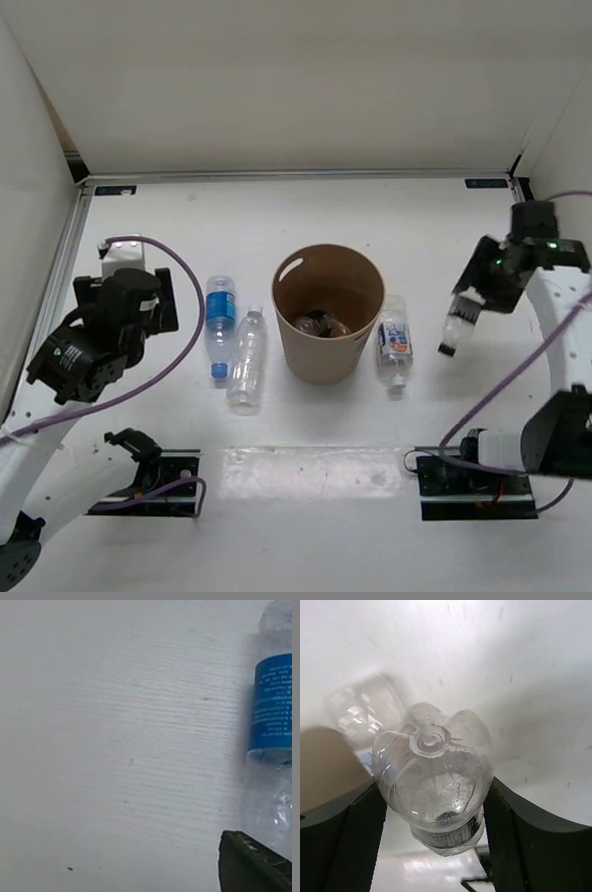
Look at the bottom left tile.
distance camera to the spot at (258, 733) (millimetres):
361
depth reading for the spot at (152, 664) (millimetres):
421
the spot at (159, 685) distance to camera (millimetres):
417
the spot at (40, 855) distance from lens (millimetres):
392
real distance the spot at (73, 669) to the spot at (159, 685) (millimetres):
70
lens-to-spot at (80, 672) distance (millimetres):
421
the spot at (24, 626) to the spot at (80, 672) straight line (millimetres):
63
depth of the spot at (73, 669) (millimetres):
422
